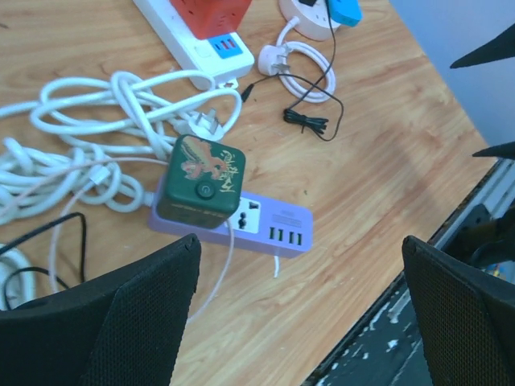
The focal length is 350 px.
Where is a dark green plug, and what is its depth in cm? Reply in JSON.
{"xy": [207, 165], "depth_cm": 26.6}
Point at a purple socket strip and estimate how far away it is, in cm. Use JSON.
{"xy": [271, 223], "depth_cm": 34.7}
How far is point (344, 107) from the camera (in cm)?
51.5
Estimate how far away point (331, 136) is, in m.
0.48
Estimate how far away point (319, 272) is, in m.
0.39
